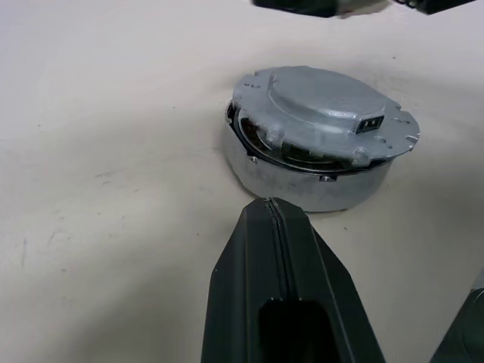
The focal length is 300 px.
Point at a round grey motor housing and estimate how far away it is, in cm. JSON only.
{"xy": [313, 138], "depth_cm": 12.4}
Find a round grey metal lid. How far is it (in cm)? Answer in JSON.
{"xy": [325, 113], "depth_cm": 12.5}
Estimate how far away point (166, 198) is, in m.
0.139
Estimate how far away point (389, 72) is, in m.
0.230
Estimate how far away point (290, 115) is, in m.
0.132
